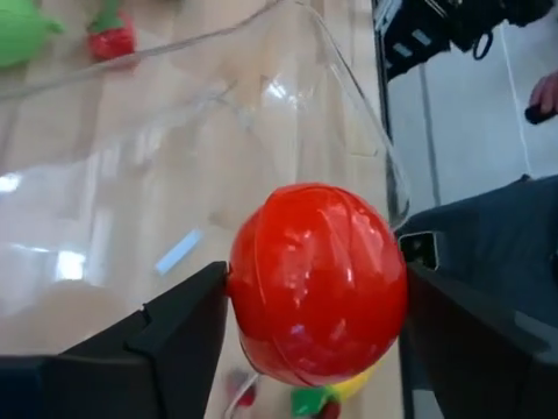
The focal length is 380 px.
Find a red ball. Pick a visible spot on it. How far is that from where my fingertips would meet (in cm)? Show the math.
Where the fingertips would meet: pixel (314, 279), depth ≈ 11.0 cm
Red ball: pixel (317, 282), depth ≈ 8.4 cm
Forward = object depth − fingertip depth = 8.4 − 11.0 = -2.6 cm
Right of the fingertips ≈ -0.2 cm
Down from the fingertips ≈ -0.4 cm
Straight-line distance = √(forward² + right² + down²) = √((-2.6)² + (-0.2)² + (-0.4)²) = 2.6 cm
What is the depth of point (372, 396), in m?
0.359
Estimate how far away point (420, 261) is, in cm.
39.9
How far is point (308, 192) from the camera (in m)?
0.096
